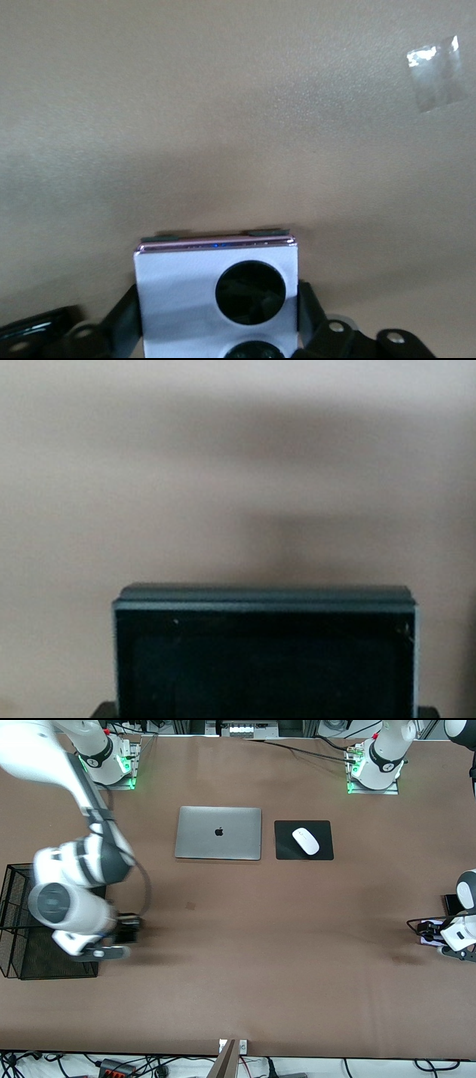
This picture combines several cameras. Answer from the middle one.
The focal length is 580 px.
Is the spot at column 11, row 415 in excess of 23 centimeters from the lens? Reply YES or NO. YES
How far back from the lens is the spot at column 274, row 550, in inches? Looks like 12.5 inches.
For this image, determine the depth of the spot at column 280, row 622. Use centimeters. Roughly 13.4 centimeters.
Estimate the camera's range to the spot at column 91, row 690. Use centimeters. I'd say 35.3 centimeters.
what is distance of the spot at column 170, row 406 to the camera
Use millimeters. Its depth is about 303 millimeters.
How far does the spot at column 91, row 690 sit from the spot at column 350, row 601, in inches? I get 10.1 inches.
